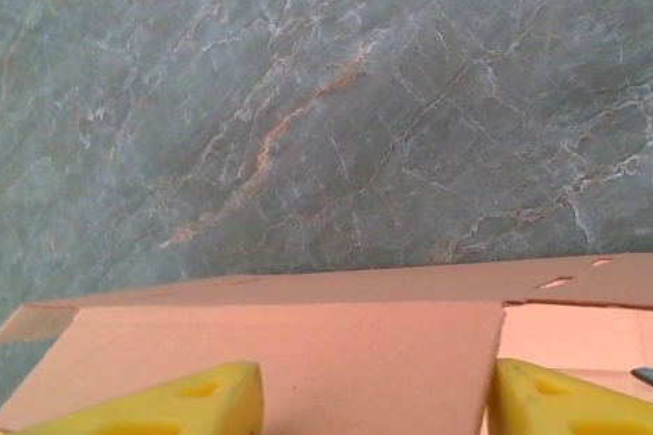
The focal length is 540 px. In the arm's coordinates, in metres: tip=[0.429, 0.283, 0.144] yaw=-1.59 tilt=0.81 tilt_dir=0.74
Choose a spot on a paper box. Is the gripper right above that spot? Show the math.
Paper box: at (375, 359)
Going straight down, the gripper lands at: (384, 382)
Gap right in the image: about -0.005 m
Gap up in the image: about 0.002 m
Image right, in the arm's axes = (cos(yaw), sin(yaw)) = (cos(-1.59), sin(-1.59)) = (-0.019, -1.000)
Image up, in the arm's axes = (-sin(yaw), cos(yaw)) = (1.000, -0.019)
Move = gap right * image right + gap up * image up = -0.005 * (-0.019, -1.000) + 0.002 * (1.000, -0.019) = (0.002, 0.005) m
Target = tip + move = (0.429, 0.283) + (0.002, 0.005) = (0.431, 0.288) m
Distance to move = sqrt(0.002^2 + 0.005^2) = 0.005 m
Lined up (within 0.02 m)? 0.005 < 0.02, so yes
